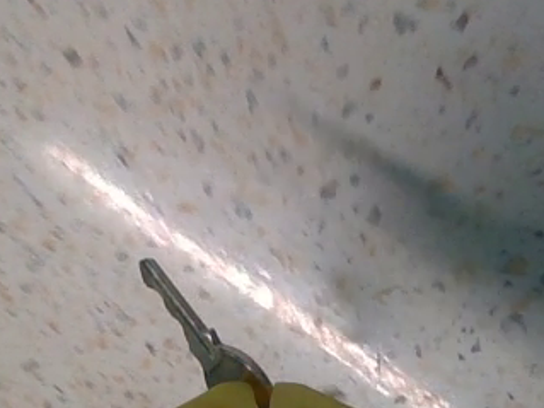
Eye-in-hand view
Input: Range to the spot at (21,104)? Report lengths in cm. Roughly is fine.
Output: 15 cm
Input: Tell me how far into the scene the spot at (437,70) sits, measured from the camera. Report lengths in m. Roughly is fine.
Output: 0.12 m
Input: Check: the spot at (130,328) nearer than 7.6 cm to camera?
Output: no
